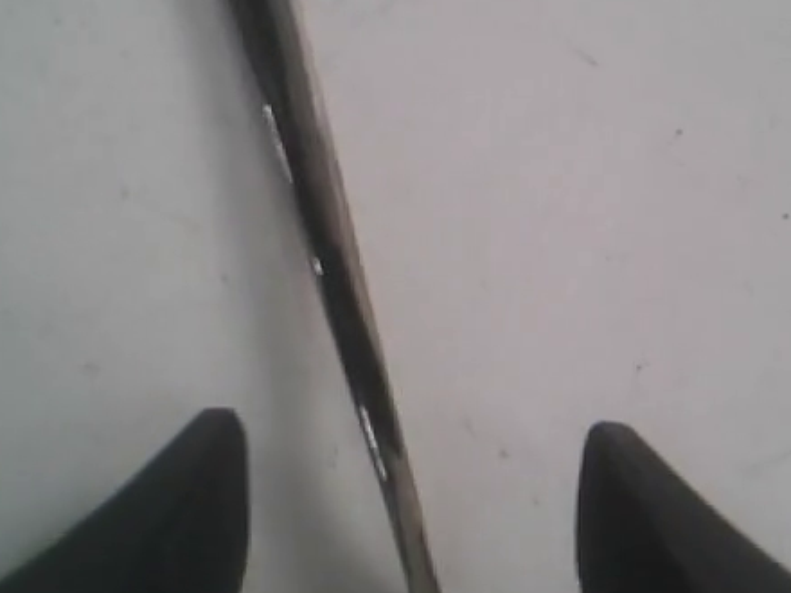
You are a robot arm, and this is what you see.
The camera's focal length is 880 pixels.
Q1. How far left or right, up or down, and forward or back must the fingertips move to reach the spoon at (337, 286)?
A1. 14 mm left, 25 mm up, 27 mm forward

